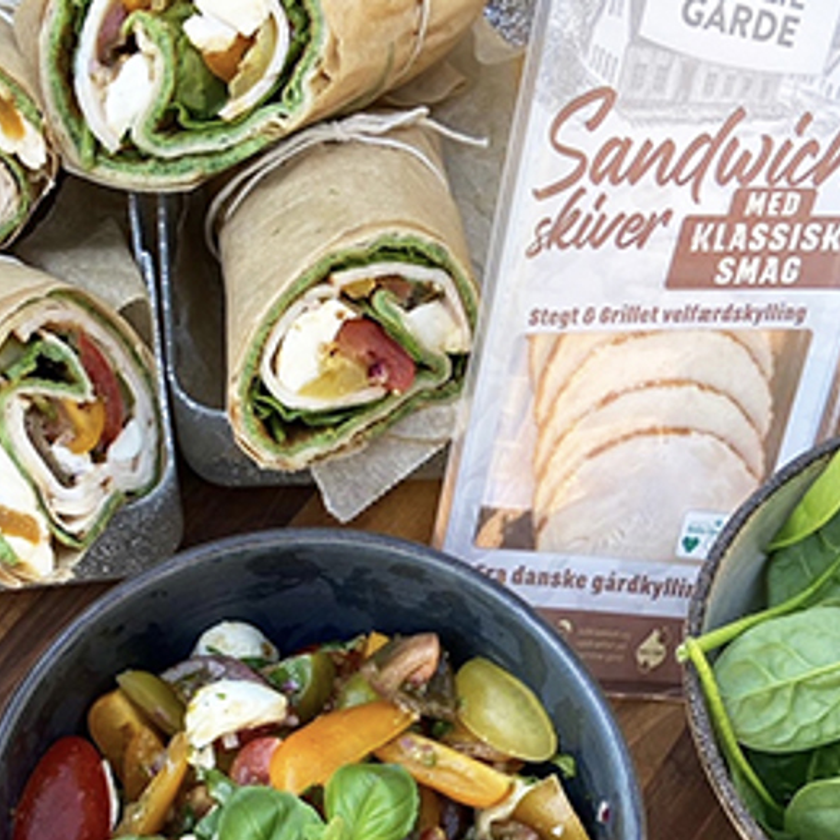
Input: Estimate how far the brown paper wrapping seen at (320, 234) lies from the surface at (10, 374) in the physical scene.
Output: ~3.5 inches
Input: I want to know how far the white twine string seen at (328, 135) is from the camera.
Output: ~25.3 inches
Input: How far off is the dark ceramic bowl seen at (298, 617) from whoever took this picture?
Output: ~24.0 inches
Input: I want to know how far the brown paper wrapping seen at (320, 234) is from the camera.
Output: ~24.2 inches
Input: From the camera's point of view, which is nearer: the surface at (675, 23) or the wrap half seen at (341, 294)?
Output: The surface at (675, 23)
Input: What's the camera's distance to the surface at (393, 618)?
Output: ~23.7 inches
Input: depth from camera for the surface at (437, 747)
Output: ~22.7 inches
